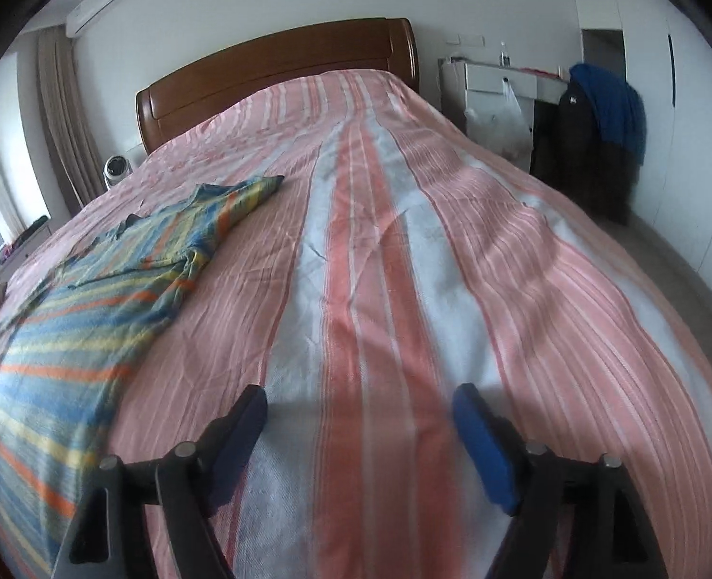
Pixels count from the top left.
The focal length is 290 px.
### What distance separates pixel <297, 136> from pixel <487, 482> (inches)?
About 28.3in.

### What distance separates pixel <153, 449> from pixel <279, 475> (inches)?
About 2.5in.

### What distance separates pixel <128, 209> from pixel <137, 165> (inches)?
About 74.5in.

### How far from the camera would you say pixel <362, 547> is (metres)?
Somewhere near 0.064m.

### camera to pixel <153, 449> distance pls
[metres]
The depth is 0.094m.

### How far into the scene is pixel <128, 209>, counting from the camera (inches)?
It's about 18.3in away.

